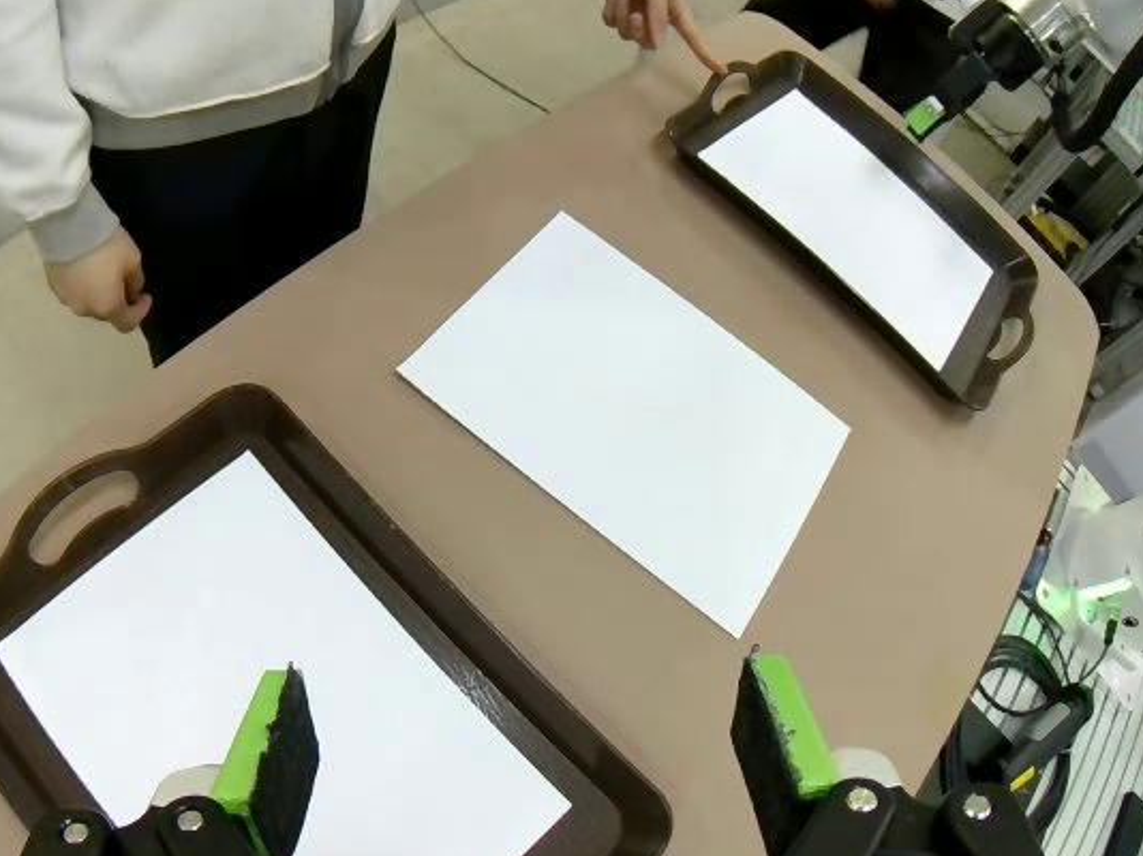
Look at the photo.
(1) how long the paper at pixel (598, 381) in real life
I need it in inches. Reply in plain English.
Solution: Lengthwise, the paper at pixel (598, 381) comes in at around 11.7 in.
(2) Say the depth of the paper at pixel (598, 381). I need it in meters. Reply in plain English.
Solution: Seen from the camera, the paper at pixel (598, 381) lies at a depth of 0.556 m.
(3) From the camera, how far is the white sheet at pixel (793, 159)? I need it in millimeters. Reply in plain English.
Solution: In camera coordinates, the white sheet at pixel (793, 159) has a depth of 707 mm.
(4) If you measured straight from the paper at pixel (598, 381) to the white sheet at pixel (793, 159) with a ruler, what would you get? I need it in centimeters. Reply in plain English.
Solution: The Euclidean distance from the paper at pixel (598, 381) to the white sheet at pixel (793, 159) measures 36.2 cm.
